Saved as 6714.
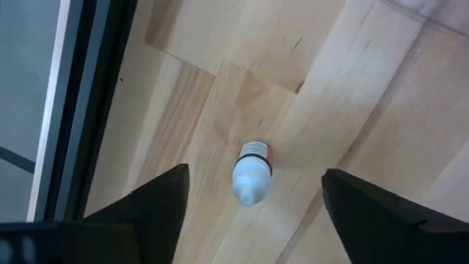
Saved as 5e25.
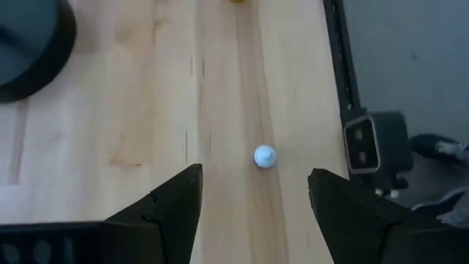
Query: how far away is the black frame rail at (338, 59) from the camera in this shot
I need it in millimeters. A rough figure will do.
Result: Depth: 241 mm.
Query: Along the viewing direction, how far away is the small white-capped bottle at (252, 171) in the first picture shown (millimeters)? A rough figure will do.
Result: About 104 mm.
